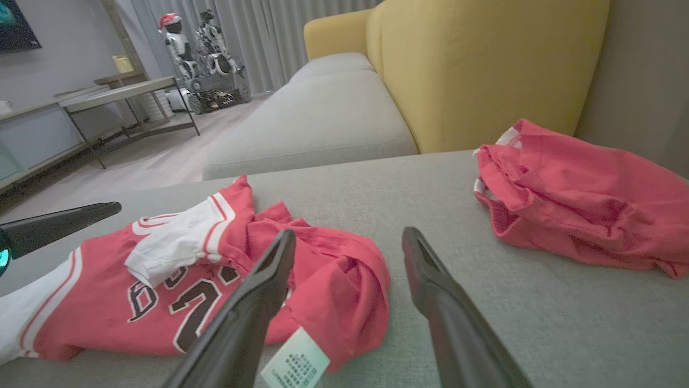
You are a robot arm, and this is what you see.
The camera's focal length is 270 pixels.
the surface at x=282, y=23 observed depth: 3.16 m
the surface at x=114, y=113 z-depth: 2.32 m
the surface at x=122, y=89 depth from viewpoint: 1.96 m
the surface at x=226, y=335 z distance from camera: 0.06 m
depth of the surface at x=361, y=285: 0.19 m
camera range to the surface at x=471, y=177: 0.35 m
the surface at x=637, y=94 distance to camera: 0.41 m
